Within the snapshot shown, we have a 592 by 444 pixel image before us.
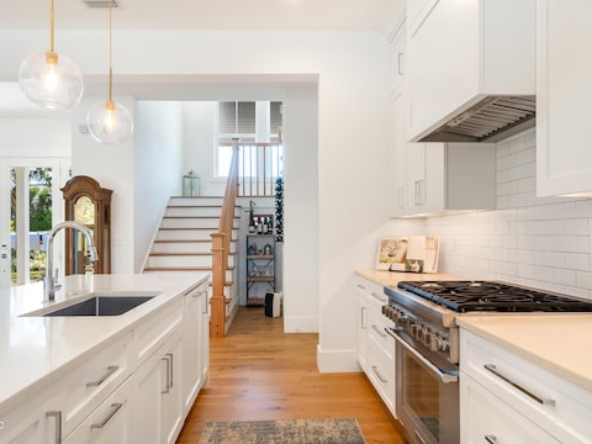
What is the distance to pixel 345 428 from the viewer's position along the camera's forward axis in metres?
2.71

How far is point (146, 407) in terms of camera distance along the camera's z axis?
1.82m

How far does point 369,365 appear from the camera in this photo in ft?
10.6

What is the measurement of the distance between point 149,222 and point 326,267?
11.8ft

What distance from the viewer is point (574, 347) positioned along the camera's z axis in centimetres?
127

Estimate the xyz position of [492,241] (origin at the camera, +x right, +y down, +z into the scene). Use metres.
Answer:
(1.22, 0.12, 2.71)

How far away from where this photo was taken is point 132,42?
3768mm

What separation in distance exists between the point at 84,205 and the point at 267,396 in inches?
133

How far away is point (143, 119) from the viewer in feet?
19.8

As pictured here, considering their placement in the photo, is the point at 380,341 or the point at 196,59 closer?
the point at 380,341

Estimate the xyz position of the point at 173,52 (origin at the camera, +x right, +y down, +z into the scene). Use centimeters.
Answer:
(-109, -151, 379)

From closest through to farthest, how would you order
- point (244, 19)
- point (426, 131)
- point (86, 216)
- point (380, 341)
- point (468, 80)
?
point (468, 80)
point (426, 131)
point (380, 341)
point (244, 19)
point (86, 216)

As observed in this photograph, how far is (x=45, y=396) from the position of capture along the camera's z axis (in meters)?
1.01

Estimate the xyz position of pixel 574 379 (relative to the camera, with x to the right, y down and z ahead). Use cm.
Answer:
(66, 37, 104)

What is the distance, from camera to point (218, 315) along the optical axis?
493 cm

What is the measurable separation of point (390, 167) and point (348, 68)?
964 millimetres

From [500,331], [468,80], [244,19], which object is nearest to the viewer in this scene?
[500,331]

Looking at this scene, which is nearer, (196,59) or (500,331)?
(500,331)

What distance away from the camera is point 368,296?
3.29m

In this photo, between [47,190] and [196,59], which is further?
[47,190]

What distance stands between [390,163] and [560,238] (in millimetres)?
1850

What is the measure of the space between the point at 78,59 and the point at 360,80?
2519 mm

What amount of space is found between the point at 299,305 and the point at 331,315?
4.95ft
